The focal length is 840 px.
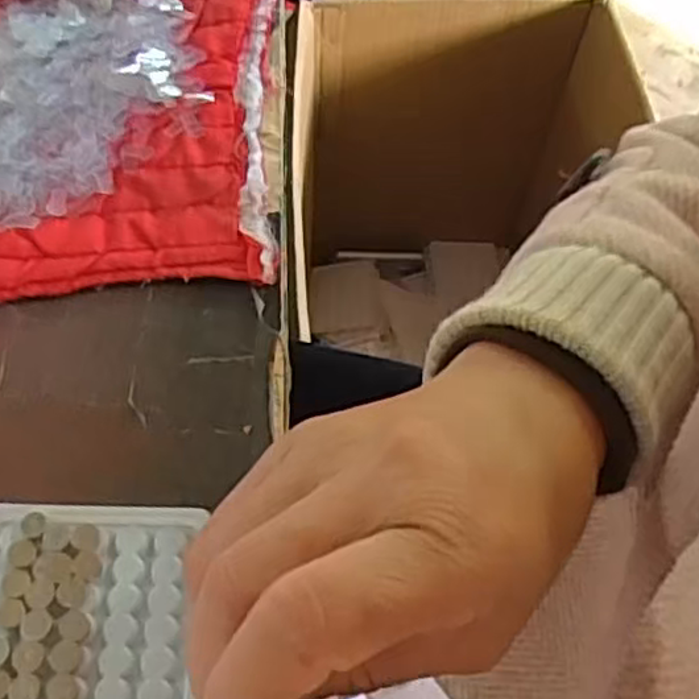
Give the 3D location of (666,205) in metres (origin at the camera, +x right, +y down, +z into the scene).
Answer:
(0.115, -0.053, 0.311)

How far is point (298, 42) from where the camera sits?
2.879ft

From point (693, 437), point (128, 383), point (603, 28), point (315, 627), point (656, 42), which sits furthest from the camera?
point (656, 42)

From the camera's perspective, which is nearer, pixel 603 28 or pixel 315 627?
pixel 315 627

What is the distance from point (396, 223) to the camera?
118.5 centimetres

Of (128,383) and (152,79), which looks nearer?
(128,383)

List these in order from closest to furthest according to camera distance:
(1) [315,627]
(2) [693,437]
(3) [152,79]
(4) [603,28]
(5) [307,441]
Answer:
(1) [315,627], (5) [307,441], (2) [693,437], (3) [152,79], (4) [603,28]

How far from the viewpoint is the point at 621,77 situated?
102.0 cm

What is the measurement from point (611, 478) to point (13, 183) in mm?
325

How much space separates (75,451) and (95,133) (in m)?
0.182

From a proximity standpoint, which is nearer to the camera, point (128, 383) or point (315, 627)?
point (315, 627)

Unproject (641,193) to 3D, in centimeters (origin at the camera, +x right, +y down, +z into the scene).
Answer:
(10.7, -5.8, 31.5)

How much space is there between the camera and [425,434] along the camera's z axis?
20.1cm

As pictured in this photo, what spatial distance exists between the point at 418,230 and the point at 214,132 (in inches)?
30.28

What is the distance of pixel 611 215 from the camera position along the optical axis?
305 mm

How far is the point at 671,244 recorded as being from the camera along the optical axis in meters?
0.295

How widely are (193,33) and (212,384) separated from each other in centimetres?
23.3

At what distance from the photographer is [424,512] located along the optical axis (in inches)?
7.27

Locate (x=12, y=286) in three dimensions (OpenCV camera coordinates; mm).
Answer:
(-163, -30, 397)

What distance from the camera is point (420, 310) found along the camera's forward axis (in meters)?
1.087

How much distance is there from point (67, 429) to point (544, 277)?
0.217 metres

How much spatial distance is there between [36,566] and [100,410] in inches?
2.94

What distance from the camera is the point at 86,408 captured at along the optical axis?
0.375 meters
